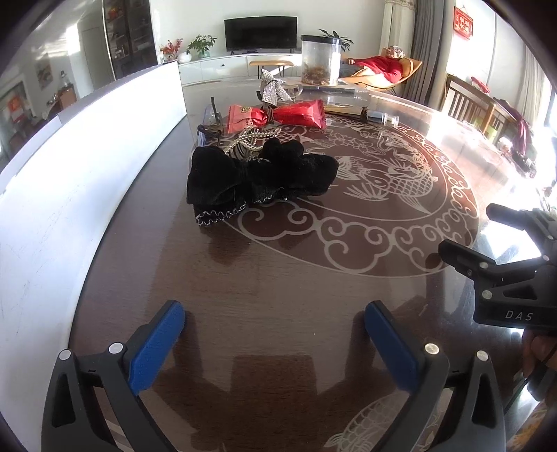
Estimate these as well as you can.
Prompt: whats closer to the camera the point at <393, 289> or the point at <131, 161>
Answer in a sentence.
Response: That's the point at <393, 289>.

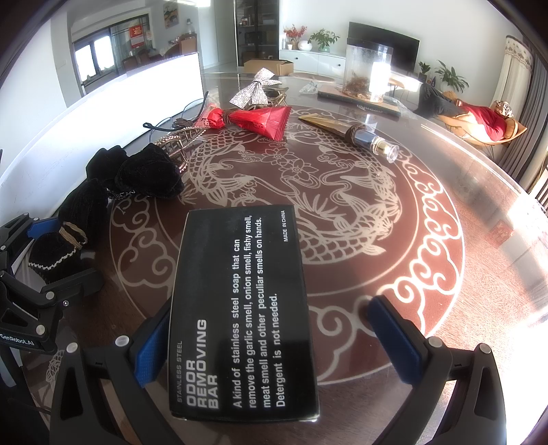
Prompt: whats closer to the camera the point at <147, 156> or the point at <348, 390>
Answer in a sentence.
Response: That's the point at <348, 390>.

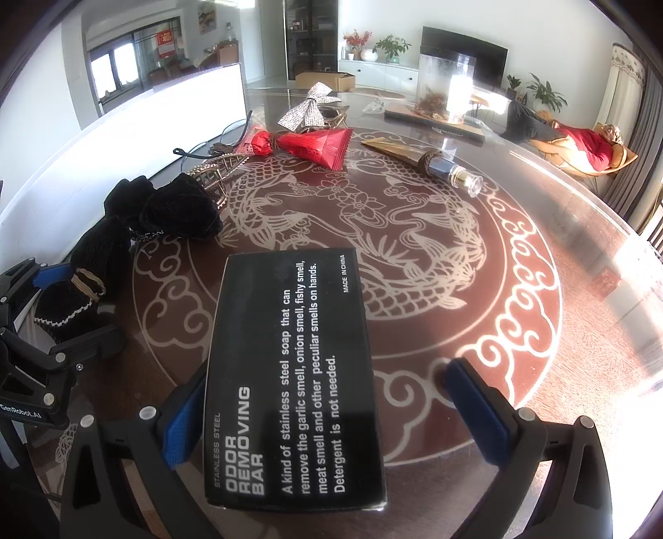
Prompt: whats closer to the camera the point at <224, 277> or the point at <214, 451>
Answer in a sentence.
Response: That's the point at <214, 451>.

